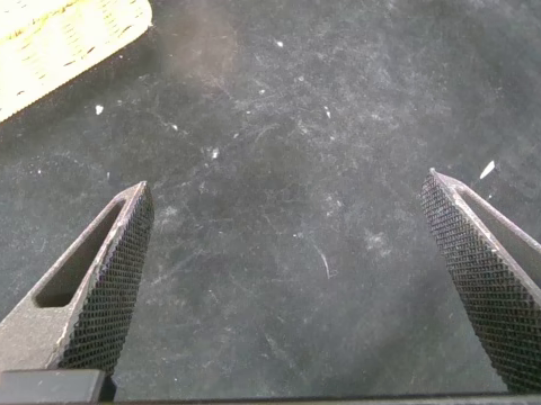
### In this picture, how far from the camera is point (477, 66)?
Roughly 34.9 centimetres

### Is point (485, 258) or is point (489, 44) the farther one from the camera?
Point (489, 44)

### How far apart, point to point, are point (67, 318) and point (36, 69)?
Roughly 23.6 centimetres

